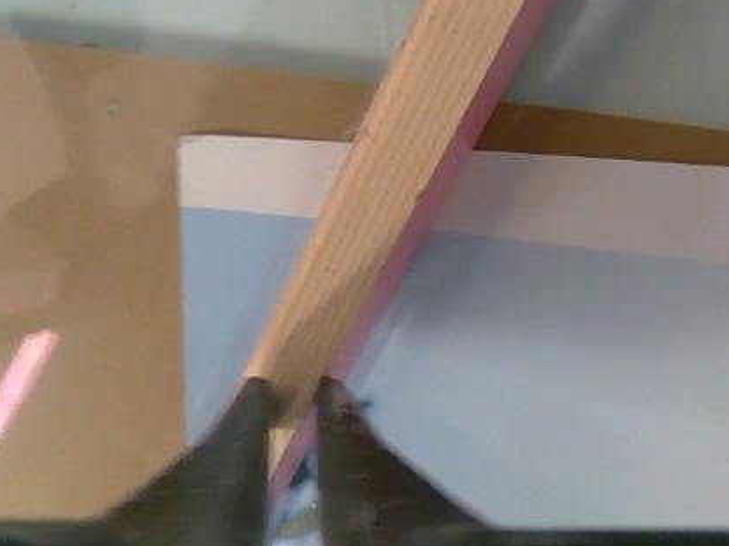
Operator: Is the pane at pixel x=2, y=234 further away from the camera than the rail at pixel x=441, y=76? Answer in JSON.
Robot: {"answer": true}
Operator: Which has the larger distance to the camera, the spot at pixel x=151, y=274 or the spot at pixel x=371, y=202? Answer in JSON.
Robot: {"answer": "spot at pixel x=151, y=274"}
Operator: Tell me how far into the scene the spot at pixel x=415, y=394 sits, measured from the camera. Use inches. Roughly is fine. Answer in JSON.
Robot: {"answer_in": 6}
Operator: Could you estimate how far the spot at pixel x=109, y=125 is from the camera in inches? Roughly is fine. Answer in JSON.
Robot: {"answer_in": 7}
